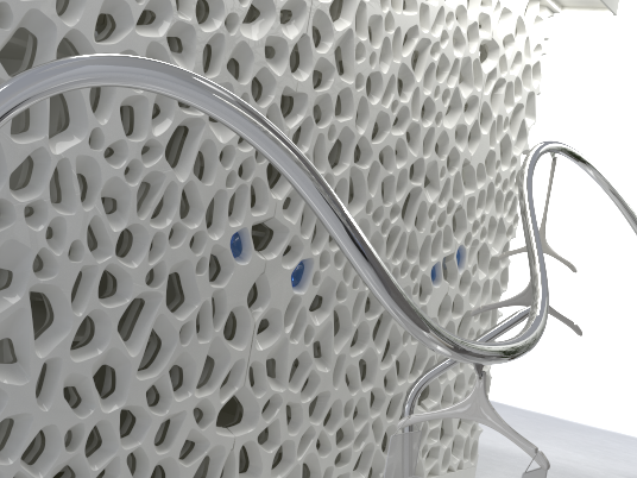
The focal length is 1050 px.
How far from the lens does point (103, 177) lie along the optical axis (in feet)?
11.3

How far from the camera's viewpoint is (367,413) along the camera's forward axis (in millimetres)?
5512

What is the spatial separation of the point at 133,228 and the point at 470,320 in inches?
132

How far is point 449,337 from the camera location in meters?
2.52

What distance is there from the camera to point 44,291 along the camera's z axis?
3.35 m

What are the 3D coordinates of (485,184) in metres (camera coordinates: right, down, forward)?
(1.00, -0.33, 6.45)

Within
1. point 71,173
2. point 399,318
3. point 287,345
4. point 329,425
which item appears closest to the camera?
point 399,318

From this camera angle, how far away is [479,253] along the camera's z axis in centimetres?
667

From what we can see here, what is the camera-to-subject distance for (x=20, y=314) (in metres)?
3.22

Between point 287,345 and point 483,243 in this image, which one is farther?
point 483,243

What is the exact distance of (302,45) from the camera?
4.46 m

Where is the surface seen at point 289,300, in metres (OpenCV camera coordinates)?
(-0.13, 0.27, 4.63)

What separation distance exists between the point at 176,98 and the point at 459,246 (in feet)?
14.9

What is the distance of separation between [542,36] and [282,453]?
341 cm

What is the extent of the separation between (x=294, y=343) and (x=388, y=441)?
1.41m

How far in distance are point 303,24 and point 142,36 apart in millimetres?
1052

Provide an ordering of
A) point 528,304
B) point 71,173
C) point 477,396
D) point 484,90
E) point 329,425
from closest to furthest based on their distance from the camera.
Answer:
point 477,396 < point 71,173 < point 528,304 < point 329,425 < point 484,90

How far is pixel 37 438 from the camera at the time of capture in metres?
3.52

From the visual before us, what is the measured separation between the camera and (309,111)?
453 cm

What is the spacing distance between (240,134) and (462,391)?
491cm

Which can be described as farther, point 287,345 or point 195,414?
point 287,345

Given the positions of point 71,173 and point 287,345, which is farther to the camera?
point 287,345

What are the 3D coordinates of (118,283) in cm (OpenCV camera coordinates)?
(-70, 16, 367)
